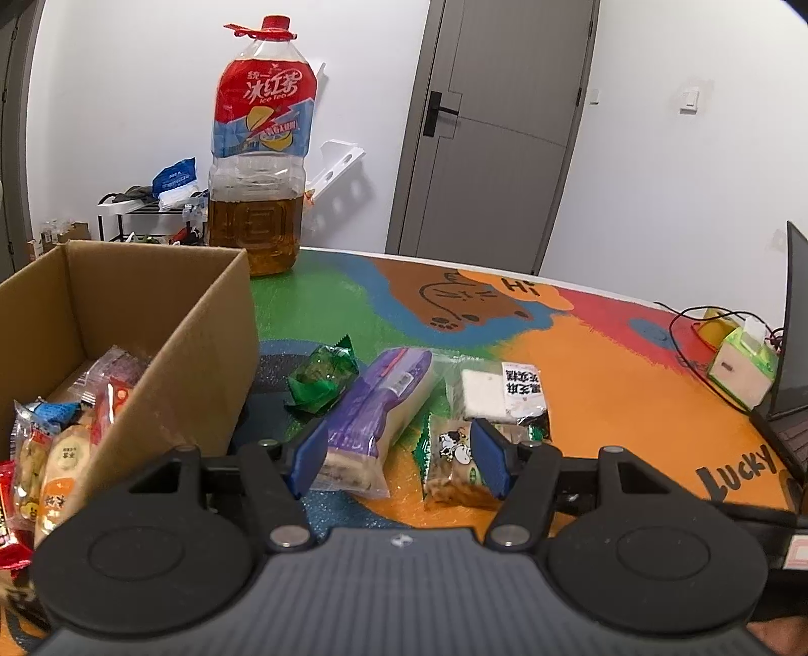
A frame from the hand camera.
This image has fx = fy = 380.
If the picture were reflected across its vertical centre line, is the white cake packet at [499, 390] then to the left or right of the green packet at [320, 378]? Left
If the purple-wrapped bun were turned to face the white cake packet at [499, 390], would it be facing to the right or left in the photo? Right
